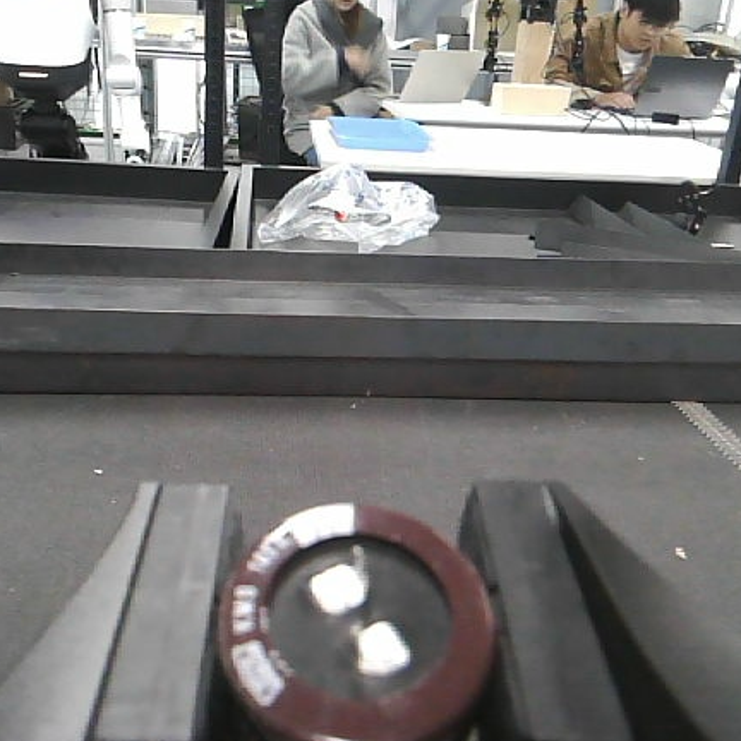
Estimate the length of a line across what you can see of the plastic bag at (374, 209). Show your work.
Real span: about 25.9 cm
Edge pixels: (281, 201), (436, 215)
Span in the image = sqrt((436 - 281)^2 + (215 - 201)^2) = 156 px
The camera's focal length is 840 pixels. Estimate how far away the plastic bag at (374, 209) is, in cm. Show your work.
Depth = focal length * real span / span in the image = 840 * 25.9 / 156 = 139.5 cm
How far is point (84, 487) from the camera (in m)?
0.59
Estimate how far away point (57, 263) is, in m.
0.94
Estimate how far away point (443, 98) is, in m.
2.39
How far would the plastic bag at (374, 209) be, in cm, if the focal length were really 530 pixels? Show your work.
Depth = focal length * real span / span in the image = 530 * 25.9 / 156 = 88.0 cm
